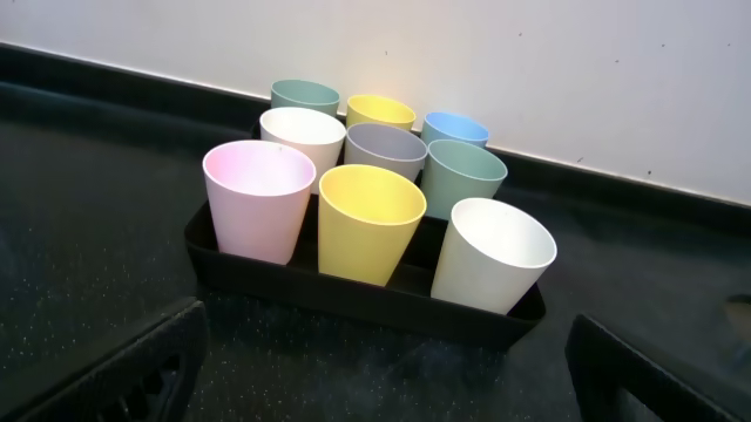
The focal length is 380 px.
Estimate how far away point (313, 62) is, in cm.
45.1
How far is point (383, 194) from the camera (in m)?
0.298
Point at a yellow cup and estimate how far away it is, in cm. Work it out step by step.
Location: (371, 201)
Opposite edges: (354, 280), (378, 167)
Size in the image = √((378 - 354)² + (280 - 167)²) = 116 px
True size ≈ 8.8 cm
Depth = focal length × true size / size in the image = 380 × 8.8 / 116 = 28.8 cm
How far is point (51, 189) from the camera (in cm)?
33.4
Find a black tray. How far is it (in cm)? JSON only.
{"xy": [397, 306], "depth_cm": 27.1}
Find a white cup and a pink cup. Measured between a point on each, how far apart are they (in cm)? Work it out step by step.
White cup: at (491, 263), depth ≈ 23.8 cm
Pink cup: at (259, 171), depth ≈ 29.4 cm
Offset across the image ≈ 17.2 cm
Depth offset = 29.4 - 23.8 = 5.6 cm
Straight-line distance = √(offset across the image² + depth offset²) = √(17.2² + 5.6²) = 18.1 cm
